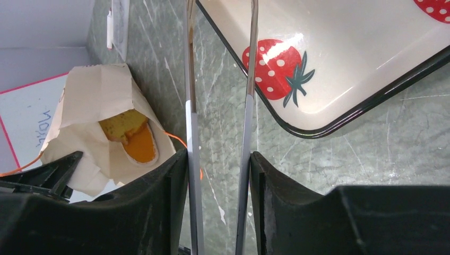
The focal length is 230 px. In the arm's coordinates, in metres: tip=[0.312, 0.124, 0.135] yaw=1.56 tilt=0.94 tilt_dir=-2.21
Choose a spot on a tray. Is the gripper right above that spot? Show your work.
Tray: pixel (349, 50)
Where the gripper would land: (315, 115)
Offset right in the image ≈ 0.020 m
Offset up in the image ≈ 0.061 m
Image right, in the arm's axes = (cos(yaw), sin(yaw)) = (cos(1.56), sin(1.56)) = (0.011, 1.000)
Image up, in the arm's axes = (-sin(yaw), cos(yaw)) = (-1.000, 0.011)
Move = offset right × image right + offset up × image up = 0.020 × (0.011, 1.000) + 0.061 × (-1.000, 0.011) = (-0.061, 0.021) m
New position = tip + move = (0.312, 0.124) + (-0.061, 0.021) = (0.251, 0.145) m
Length of the move = √((-0.061)² + 0.021²) = 0.065 m
Lined up (within 0.02 m)? 0.065 ≥ 0.02, so no
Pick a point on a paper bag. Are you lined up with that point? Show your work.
Paper bag: pixel (102, 93)
Where the gripper would land: (315, 115)
Offset right in the image ≈ -0.335 m
Offset up in the image ≈ -0.020 m, ignoring height (the point only appears above the landing spot because of the viewpoint)
Image right, in the arm's axes = (cos(yaw), sin(yaw)) = (cos(1.56), sin(1.56)) = (0.011, 1.000)
Image up, in the arm's axes = (-sin(yaw), cos(yaw)) = (-1.000, 0.011)
Move = offset right × image right + offset up × image up = -0.335 × (0.011, 1.000) + (-0.020) × (-1.000, 0.011) = (0.016, -0.335) m
New position = tip + move = (0.312, 0.124) + (0.016, -0.335) = (0.328, -0.211) m
Length of the move = √(0.016² + (-0.335)²) = 0.335 m
Lined up (within 0.02 m)? 0.335 ≥ 0.02, so no
